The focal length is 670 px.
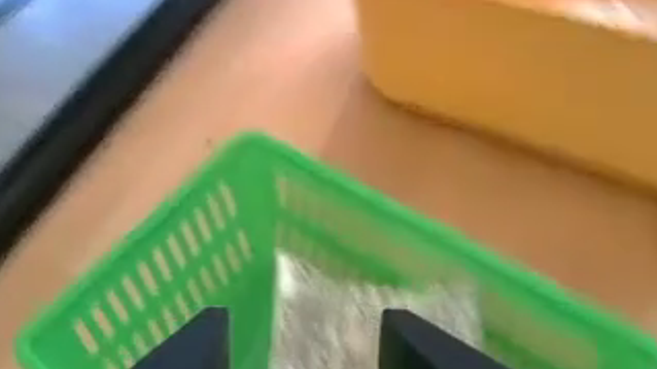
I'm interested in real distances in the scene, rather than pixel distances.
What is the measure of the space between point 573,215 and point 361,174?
0.290 ft

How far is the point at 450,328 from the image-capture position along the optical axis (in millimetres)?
212

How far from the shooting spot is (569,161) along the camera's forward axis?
0.301 m

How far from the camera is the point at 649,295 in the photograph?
263mm

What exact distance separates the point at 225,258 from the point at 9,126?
1531 mm

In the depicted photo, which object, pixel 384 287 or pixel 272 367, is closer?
pixel 272 367

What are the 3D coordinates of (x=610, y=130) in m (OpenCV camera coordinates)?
(0.108, -0.020, 0.276)

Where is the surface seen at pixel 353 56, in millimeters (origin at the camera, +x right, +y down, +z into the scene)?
(12, -66, 356)

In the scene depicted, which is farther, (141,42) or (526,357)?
(141,42)

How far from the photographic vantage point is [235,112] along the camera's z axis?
0.330m

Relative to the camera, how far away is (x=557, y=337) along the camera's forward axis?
0.205 m

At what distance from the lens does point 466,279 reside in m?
0.215

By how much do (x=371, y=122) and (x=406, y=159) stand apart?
0.093 feet

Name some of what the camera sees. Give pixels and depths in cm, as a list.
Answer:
- green tray [174,256]: 22.7 cm
- flat silvery sachet [349,367]: 20.8 cm

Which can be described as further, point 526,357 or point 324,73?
point 324,73

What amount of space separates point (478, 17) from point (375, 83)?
0.239 ft

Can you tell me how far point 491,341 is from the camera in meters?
0.225

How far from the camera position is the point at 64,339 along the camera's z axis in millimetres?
196
